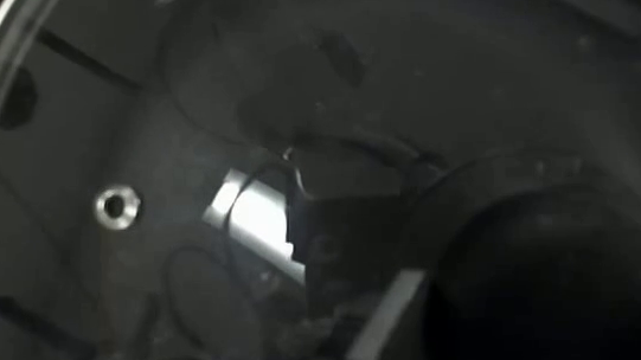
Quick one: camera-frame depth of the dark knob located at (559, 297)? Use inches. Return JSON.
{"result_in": 6.2}

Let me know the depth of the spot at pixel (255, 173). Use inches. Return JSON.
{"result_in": 8.4}

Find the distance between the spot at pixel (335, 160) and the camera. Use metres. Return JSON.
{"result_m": 0.210}

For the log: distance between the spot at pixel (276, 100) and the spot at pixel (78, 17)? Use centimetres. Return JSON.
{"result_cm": 4.9}

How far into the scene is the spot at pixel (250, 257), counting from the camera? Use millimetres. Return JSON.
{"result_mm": 211}

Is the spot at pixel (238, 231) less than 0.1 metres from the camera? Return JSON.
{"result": false}

